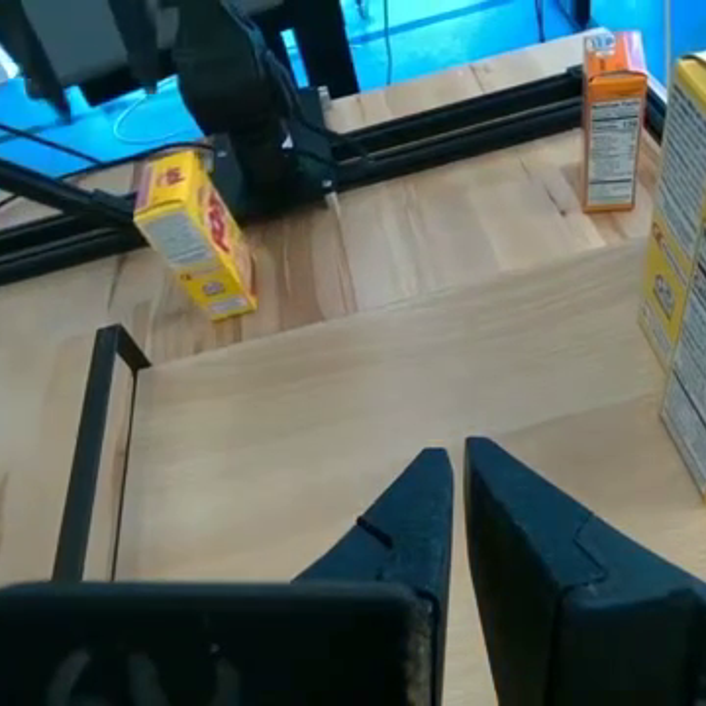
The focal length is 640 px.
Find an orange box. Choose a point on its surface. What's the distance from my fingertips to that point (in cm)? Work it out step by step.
Where the fingertips would meet: at (456, 461), depth: about 10.9 cm
Orange box: at (616, 85), depth: about 46.4 cm
Forward = object depth - fingertip depth = 46.4 - 10.9 = 35.5 cm
Right of the fingertips: about 15.2 cm
Down from the fingertips: about -21.5 cm
Total distance = sqrt(forward^2 + right^2 + down^2) = sqrt(35.5^2 + 15.2^2 + (-21.5)^2) = 44.2 cm
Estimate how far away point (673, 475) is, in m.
0.237
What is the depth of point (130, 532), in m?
0.267
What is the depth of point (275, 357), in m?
0.314
